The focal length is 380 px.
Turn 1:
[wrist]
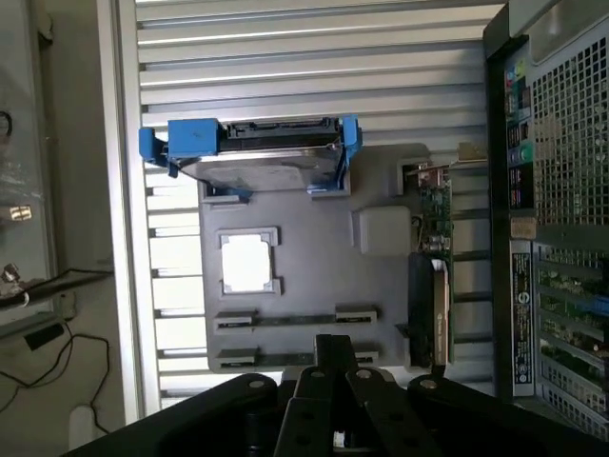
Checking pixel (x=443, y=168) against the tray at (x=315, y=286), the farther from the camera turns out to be the tray at (x=315, y=286).
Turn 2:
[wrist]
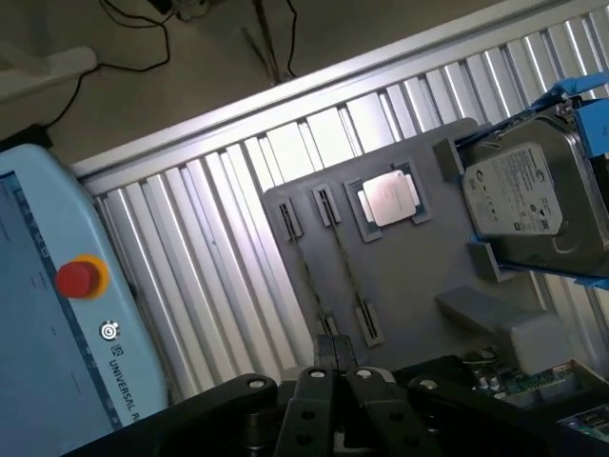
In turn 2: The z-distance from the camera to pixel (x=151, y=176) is 356 mm.
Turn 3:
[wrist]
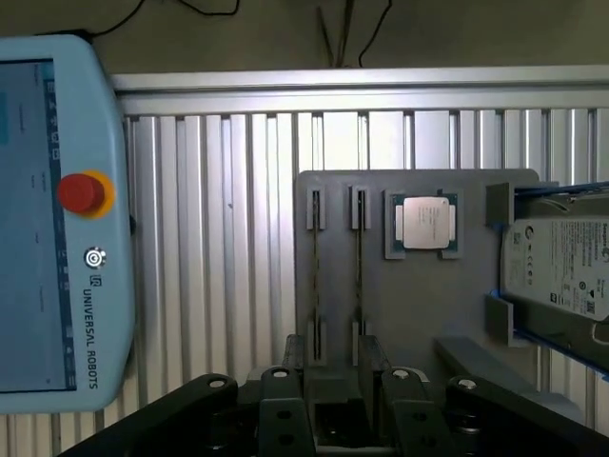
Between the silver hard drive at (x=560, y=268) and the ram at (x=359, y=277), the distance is 144 mm.
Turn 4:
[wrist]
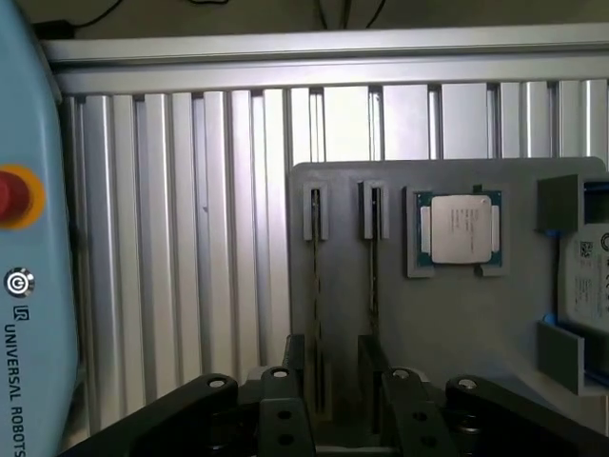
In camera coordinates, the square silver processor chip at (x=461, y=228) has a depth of 231 mm.
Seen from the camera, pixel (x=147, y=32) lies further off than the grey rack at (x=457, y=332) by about 881 mm.
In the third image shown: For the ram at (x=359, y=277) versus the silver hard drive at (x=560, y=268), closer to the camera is the silver hard drive.
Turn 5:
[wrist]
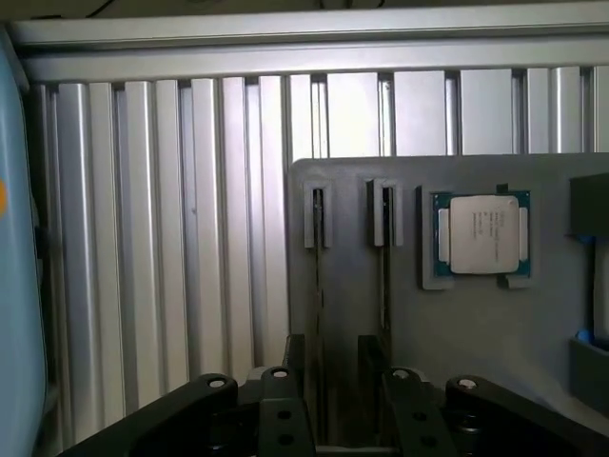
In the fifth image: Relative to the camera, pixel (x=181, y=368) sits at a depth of 228 mm.
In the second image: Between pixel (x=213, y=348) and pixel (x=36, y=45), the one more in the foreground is pixel (x=213, y=348).
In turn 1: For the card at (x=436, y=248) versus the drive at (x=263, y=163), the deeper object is the card.
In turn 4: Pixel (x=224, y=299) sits 257 mm from the camera.
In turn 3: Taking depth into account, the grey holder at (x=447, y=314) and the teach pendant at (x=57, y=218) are 329 mm apart.
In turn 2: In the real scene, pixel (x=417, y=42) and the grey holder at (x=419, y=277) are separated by 217 mm, point to point.
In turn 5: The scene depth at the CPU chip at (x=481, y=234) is 202 mm.
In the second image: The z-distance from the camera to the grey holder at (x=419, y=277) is 341 mm.
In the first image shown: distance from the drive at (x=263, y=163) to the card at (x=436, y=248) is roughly 148 mm
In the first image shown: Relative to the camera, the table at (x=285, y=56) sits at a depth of 359 mm.
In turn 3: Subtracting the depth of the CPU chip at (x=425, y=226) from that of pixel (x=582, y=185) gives -77 mm.
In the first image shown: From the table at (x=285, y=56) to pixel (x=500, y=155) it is 220 mm.
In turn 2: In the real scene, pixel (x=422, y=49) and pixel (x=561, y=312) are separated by 281 mm, point to point.
